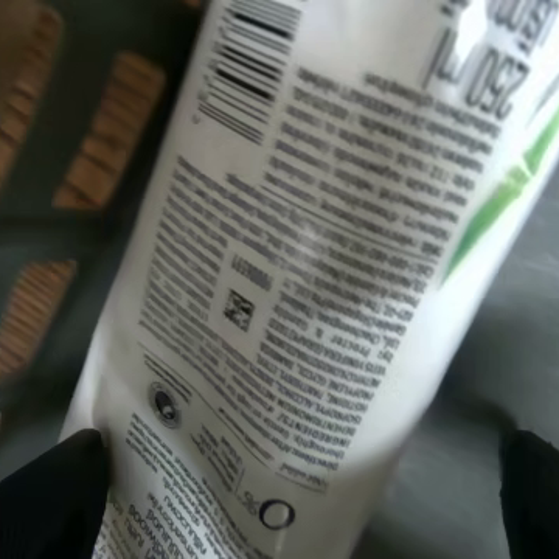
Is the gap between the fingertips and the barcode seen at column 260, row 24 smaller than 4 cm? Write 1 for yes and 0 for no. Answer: 0
